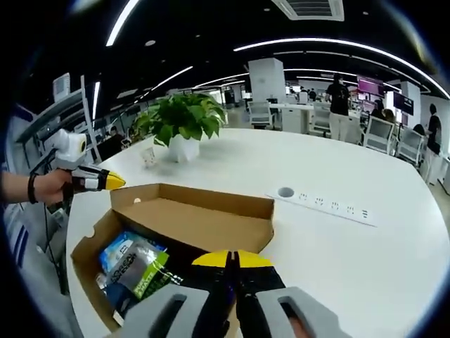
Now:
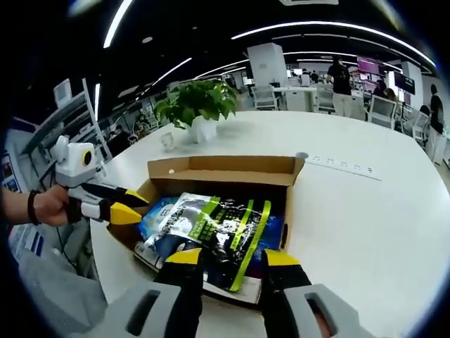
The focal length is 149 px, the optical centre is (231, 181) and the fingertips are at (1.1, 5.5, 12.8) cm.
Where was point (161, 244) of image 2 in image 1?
[111, 291]
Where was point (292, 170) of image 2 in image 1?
[270, 215]
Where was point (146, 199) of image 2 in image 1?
[103, 235]
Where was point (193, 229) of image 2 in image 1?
[139, 285]
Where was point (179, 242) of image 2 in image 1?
[125, 296]
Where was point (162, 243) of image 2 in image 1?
[112, 289]
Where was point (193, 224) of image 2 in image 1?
[140, 278]
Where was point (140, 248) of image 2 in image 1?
[101, 281]
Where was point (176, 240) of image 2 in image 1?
[124, 291]
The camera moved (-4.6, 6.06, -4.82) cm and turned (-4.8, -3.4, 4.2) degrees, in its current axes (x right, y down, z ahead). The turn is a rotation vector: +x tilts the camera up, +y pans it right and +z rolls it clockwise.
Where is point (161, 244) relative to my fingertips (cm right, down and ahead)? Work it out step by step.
Same point in image 1: (111, 291)
Lens distortion: too large to triangulate
Depth ≈ 17.8 cm
Right of the camera ≈ -9.8 cm
Down from the camera ≈ 8.8 cm
From the fingertips = (right, down, depth) - fingertips = (-9.8, 8.8, 17.8) - (1.1, 5.5, 12.8) = (-10.9, 3.3, 5.0) cm
Between the fingers? no
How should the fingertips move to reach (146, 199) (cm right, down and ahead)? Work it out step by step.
Same point in image 1: (103, 235)
Lens distortion: too large to triangulate
Depth ≈ 28.9 cm
Right of the camera ≈ -18.8 cm
Down from the camera ≈ 4.0 cm
From the fingertips = (right, down, depth) - fingertips = (-18.8, 4.0, 28.9) - (1.1, 5.5, 12.8) = (-19.9, -1.5, 16.1) cm
Between the fingers? no
